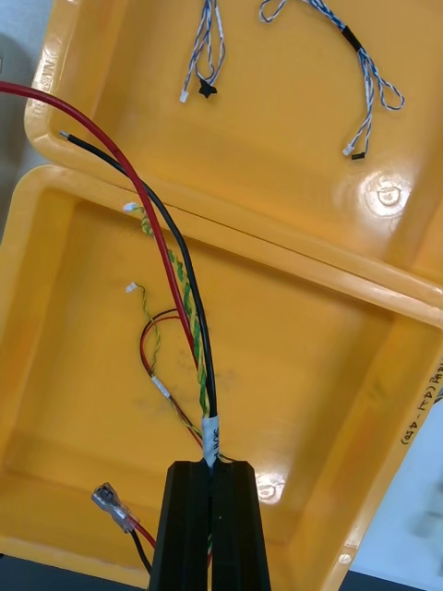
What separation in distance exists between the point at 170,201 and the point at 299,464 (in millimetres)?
283

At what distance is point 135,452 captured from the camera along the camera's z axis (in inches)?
13.69

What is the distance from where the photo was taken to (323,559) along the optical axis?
320 millimetres

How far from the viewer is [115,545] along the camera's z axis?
0.32 meters

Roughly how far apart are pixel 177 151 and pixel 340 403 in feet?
0.90

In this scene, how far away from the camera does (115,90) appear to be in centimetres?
28.5

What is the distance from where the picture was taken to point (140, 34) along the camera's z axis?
0.28 metres

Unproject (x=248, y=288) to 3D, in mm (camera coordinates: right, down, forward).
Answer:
(31, -6, 322)

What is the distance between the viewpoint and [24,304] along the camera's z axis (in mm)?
274

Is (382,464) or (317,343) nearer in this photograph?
(382,464)

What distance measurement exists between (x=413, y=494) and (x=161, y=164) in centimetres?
41.4

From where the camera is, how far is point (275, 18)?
0.917 feet

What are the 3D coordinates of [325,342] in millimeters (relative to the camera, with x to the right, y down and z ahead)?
(103, 43, 337)

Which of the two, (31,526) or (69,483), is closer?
(31,526)

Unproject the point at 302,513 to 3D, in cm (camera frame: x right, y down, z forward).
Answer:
(9.1, 22.6, 37.2)

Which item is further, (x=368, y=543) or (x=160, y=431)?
(x=368, y=543)

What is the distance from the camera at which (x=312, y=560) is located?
334 mm

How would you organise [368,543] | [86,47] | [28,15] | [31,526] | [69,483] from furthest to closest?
[368,543], [69,483], [31,526], [28,15], [86,47]

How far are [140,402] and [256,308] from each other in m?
0.14

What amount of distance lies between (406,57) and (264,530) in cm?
45.5

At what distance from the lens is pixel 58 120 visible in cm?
23.5

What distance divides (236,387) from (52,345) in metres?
0.17

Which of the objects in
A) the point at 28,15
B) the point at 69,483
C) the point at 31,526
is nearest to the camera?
the point at 28,15
